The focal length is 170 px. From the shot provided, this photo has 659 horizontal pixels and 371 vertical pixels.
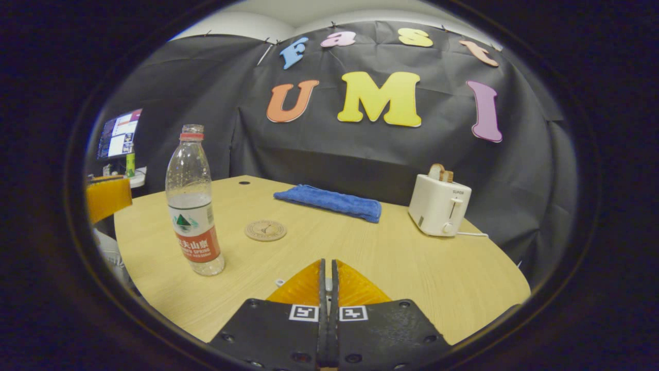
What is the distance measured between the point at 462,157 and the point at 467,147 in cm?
5.2

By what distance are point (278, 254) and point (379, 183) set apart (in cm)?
50.3

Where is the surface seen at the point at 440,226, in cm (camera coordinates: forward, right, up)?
(35.1, 29.0, -10.8)

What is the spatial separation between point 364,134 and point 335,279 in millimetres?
638

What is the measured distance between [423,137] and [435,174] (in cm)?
18.4

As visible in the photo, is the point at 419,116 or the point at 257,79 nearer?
the point at 419,116

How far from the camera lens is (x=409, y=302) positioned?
0.062 meters

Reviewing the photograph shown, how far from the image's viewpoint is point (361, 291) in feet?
0.287

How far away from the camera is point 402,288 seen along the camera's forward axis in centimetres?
18.9

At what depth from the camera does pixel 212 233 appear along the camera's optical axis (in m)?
0.162

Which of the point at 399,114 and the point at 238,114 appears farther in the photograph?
the point at 238,114

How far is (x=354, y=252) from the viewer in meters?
0.293

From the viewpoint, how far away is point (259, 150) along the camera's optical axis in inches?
33.52

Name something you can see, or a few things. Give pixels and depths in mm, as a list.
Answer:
- toaster [438,204]: 352 mm
- round coaster [265,230]: 328 mm
- blue towel [329,202]: 515 mm

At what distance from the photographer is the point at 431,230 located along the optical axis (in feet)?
1.204

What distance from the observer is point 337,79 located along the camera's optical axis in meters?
0.635

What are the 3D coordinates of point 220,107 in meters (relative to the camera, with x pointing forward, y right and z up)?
(0.723, -0.698, 0.587)

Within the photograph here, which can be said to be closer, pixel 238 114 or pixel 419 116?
pixel 419 116
